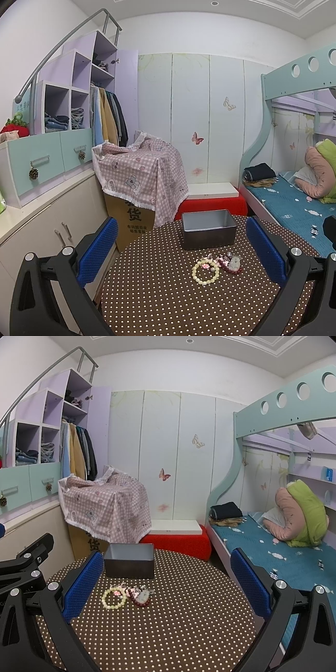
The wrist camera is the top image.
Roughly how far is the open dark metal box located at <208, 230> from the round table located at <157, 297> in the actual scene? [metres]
0.208 m

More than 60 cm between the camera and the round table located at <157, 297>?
nope

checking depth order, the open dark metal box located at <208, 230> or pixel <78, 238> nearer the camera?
the open dark metal box located at <208, 230>

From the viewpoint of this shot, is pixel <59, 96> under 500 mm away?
nope

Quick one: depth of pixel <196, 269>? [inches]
12.4 in

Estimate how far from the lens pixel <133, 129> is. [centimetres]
160.5 cm

